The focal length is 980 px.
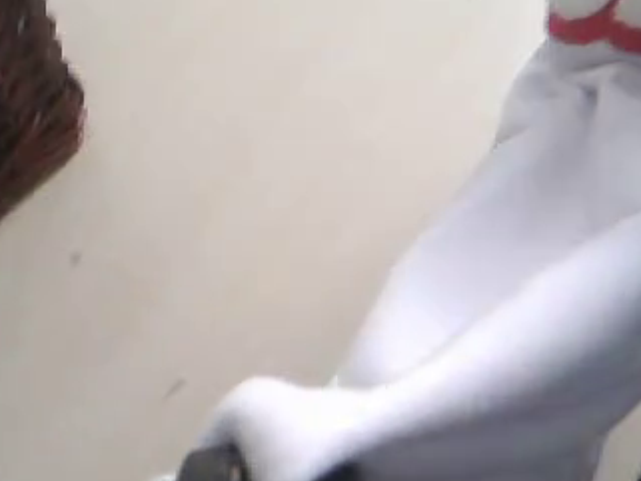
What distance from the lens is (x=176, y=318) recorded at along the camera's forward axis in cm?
51.8

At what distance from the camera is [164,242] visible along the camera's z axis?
54.7cm

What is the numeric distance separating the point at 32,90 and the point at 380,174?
0.659ft

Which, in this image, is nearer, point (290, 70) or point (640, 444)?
point (640, 444)

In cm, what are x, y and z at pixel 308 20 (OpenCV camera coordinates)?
(-0.8, -14.1, 63.7)

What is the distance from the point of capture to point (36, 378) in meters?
0.504

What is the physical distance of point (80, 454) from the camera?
47.8cm

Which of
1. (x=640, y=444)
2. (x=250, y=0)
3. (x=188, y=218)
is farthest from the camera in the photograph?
(x=250, y=0)

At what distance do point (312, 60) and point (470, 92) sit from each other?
3.93 inches

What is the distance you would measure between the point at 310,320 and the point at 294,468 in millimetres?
405

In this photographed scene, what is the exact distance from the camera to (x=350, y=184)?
1.832 feet

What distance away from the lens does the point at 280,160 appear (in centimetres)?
57.3

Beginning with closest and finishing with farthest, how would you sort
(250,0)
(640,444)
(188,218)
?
(640,444), (188,218), (250,0)

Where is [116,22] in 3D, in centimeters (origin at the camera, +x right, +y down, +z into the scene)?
(-13.6, -14.5, 65.2)

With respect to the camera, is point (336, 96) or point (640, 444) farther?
point (336, 96)

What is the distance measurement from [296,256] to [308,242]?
0.011 meters

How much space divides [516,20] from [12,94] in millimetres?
308

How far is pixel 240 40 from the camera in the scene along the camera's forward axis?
2.077 feet

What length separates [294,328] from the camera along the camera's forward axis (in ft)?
1.672

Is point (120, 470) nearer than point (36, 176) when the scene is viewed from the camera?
Yes

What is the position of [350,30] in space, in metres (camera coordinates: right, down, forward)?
(0.019, -0.133, 0.629)

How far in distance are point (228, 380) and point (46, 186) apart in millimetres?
176

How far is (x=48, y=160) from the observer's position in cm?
57.6
